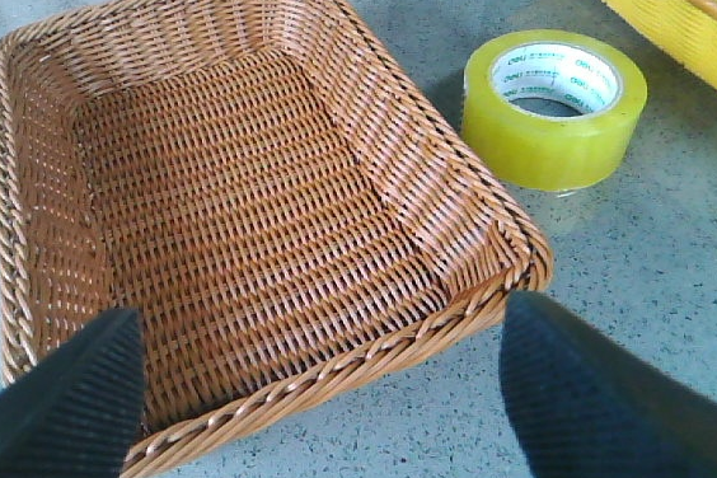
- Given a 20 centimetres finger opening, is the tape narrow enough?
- yes
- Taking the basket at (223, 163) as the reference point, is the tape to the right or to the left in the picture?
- right
